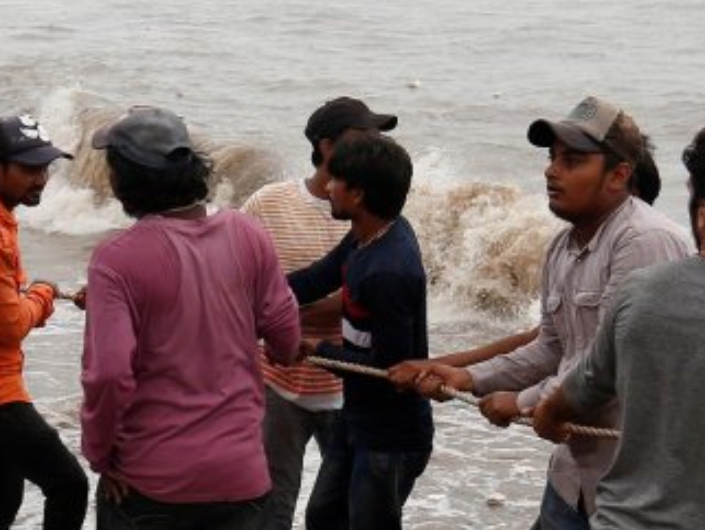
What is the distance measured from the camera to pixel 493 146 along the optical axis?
60.0 feet

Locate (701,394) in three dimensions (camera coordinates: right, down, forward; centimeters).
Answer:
(65, 25, 301)

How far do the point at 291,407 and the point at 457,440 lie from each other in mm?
3374

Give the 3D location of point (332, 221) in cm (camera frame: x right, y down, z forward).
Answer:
(-6, -13, 459)

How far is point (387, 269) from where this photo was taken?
168 inches

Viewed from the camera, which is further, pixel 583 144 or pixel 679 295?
pixel 583 144

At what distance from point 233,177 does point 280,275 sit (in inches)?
476

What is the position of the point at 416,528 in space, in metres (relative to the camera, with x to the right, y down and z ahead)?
(0.27, 1.11, 6.51)

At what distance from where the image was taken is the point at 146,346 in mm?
3787

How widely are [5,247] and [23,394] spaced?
0.58m

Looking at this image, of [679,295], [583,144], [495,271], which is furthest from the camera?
[495,271]

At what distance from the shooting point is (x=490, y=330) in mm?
11409

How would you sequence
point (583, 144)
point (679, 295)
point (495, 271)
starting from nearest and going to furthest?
point (679, 295), point (583, 144), point (495, 271)

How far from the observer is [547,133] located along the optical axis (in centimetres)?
373

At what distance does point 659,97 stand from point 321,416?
19.1 metres

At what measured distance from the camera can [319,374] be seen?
4556 mm

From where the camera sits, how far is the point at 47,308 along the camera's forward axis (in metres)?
4.95

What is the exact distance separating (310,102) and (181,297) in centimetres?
1792

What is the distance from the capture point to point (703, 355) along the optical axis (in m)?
3.00

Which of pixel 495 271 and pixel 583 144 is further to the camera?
pixel 495 271

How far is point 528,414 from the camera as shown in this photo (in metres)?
3.65

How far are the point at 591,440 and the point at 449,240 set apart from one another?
918cm
